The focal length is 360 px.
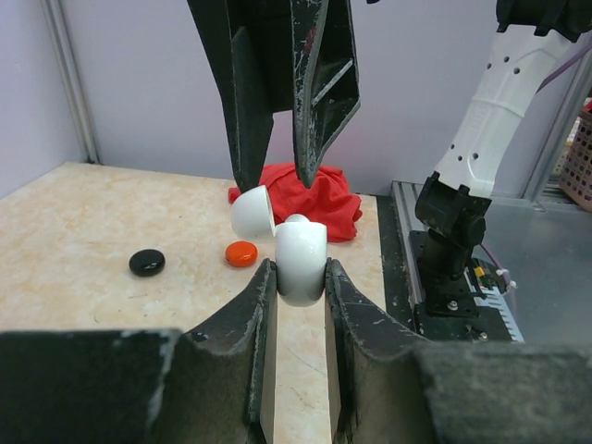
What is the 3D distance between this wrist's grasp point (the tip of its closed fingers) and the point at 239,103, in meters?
0.077

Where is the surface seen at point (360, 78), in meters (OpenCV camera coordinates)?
(0.119, -0.288, 0.718)

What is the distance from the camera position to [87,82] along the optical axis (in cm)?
79.6

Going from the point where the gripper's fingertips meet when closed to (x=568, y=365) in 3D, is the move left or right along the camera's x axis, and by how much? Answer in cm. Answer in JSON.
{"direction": "right", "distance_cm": 2.4}

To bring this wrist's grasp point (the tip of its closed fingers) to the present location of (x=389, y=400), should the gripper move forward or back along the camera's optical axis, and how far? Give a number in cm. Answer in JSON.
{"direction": "back", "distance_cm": 9.8}

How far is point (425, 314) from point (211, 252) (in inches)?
12.93

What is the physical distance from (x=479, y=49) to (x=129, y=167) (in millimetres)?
816

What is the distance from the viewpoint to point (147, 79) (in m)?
0.774

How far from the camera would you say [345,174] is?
0.825 metres

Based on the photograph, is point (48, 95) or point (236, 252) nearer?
point (236, 252)

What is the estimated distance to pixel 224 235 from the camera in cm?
61.1

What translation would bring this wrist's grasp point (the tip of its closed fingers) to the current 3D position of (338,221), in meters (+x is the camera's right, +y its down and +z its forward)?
(0.061, -0.021, 0.453)

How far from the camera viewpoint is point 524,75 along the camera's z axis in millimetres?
393

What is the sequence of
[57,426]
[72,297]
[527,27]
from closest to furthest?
[57,426], [527,27], [72,297]

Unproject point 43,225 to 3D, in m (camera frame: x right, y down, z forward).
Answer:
(-0.434, 0.004, 0.603)

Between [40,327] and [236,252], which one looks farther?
[236,252]

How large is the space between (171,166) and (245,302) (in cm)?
84.7

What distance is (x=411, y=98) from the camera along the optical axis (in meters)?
0.727

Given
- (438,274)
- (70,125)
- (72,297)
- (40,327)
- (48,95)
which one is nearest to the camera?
(40,327)

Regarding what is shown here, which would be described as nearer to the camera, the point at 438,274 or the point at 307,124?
the point at 307,124

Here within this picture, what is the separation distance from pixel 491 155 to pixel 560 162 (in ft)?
1.693

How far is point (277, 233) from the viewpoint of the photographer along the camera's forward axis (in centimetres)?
13.6

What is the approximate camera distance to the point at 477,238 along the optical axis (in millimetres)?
473

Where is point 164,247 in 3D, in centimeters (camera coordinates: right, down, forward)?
(-21.7, 3.9, 57.3)

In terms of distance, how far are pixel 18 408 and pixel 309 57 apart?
147 millimetres

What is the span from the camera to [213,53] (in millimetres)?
158

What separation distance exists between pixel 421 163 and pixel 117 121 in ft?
2.297
